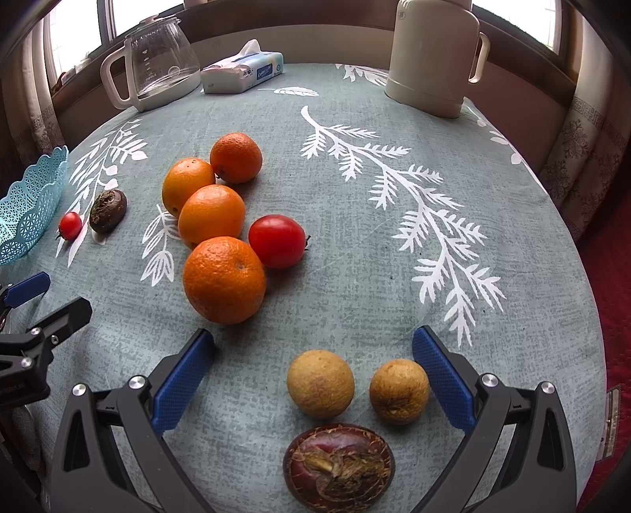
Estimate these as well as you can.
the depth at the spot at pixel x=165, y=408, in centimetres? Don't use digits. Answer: Six centimetres
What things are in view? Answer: Fruits, tomatoes, glass jug, tissue pack, pitcher, basket, tablecloth, gripper arms
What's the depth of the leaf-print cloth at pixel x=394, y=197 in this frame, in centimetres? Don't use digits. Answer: Sixteen centimetres
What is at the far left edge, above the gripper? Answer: A light blue lacy basket
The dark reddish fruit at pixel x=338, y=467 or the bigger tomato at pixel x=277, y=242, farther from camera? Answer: The bigger tomato
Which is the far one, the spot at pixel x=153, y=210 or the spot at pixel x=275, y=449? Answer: The spot at pixel x=153, y=210
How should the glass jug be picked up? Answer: Grip it firmly by its handle and keep it upright, since glass can break.
